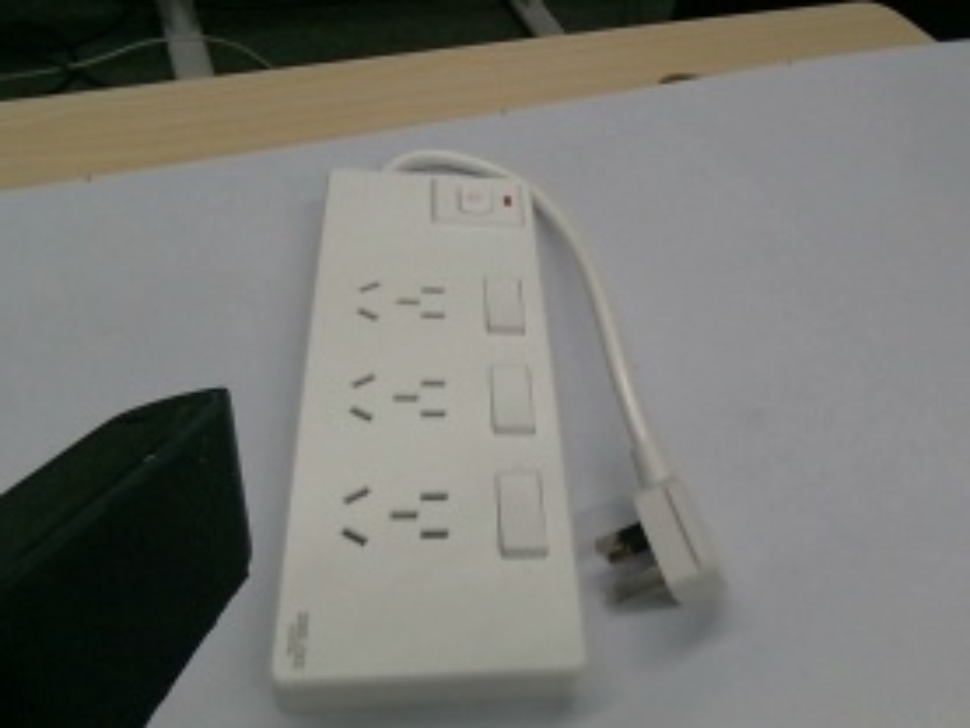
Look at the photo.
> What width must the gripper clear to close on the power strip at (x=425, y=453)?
Approx. 8.3 centimeters.
